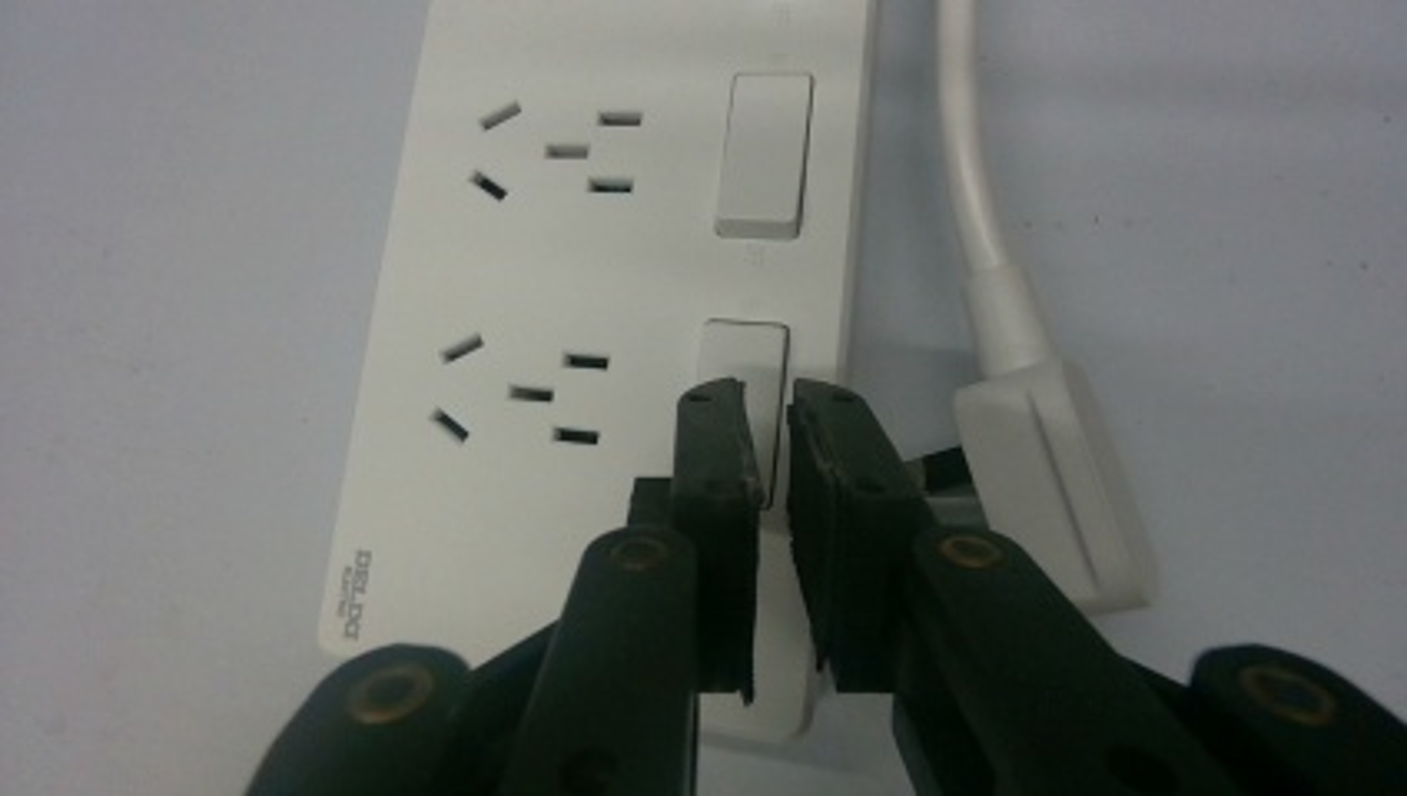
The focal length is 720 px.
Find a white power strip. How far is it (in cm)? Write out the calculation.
Location: (618, 263)
Edges: (372, 324), (841, 373)
Span in pixels = √((841 - 372)² + (373 - 324)²) = 472 px
Physical span ≈ 8.4 cm
Depth = focal length · physical span / span in pixels = 720 · 8.4 / 472 = 12.8 cm
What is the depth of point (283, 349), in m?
0.162
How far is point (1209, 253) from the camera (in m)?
0.129
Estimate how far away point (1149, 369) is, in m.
0.128
